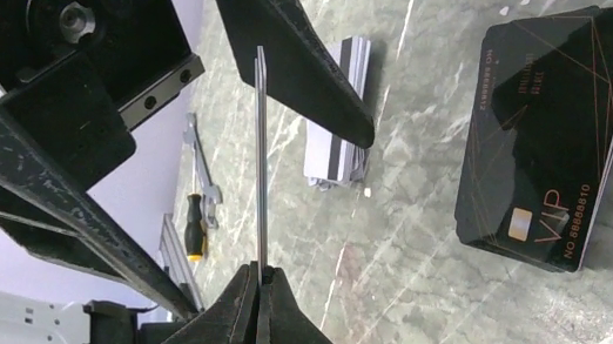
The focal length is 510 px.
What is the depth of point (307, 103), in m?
0.197
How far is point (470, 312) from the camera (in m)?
0.220
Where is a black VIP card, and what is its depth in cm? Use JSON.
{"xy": [560, 59], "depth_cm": 17.5}
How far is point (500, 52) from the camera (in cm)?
20.2
